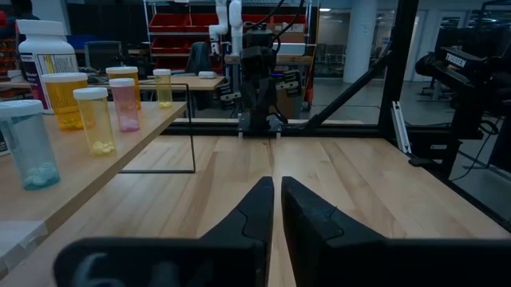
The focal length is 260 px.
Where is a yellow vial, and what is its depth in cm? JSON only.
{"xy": [62, 83], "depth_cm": 29.6}
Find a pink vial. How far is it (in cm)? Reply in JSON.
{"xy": [123, 84], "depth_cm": 29.7}
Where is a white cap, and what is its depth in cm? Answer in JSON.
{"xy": [89, 92], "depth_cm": 22.7}
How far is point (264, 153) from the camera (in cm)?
64.0
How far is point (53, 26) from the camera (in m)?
0.371
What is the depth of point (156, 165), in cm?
56.7
